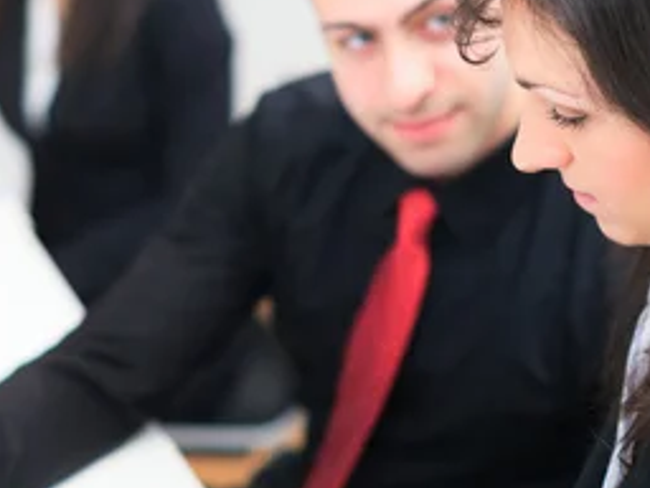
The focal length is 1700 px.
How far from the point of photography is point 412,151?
58.5 inches

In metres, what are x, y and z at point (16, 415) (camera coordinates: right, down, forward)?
(-0.27, 0.15, 1.46)

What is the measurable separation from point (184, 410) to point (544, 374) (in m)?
0.96

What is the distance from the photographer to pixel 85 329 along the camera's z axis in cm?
161

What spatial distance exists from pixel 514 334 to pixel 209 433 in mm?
990

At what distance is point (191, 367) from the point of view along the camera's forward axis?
1640mm

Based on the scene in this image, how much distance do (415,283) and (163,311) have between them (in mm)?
251

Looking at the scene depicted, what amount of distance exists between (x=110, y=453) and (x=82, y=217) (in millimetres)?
1265

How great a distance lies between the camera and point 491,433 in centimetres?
157

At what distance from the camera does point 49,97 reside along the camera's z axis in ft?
8.88

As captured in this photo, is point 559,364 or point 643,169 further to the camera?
point 559,364

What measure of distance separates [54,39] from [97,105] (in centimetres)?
14

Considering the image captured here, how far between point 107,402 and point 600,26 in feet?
2.39

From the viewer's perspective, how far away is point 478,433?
61.9 inches

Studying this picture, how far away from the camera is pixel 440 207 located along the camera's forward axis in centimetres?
154

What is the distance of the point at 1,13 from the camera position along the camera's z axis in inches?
109

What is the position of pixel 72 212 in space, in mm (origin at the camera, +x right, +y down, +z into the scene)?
(-414, -52, 2776)

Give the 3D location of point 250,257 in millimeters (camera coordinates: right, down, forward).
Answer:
(-73, 14, 1664)

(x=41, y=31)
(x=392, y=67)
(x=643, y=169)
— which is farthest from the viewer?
(x=41, y=31)

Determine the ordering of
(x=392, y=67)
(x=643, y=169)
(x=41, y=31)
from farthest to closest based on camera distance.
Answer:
(x=41, y=31) → (x=392, y=67) → (x=643, y=169)

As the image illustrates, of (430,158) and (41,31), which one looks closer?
(430,158)

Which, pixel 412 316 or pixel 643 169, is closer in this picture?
pixel 643 169

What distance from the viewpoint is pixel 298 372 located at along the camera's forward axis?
5.74ft
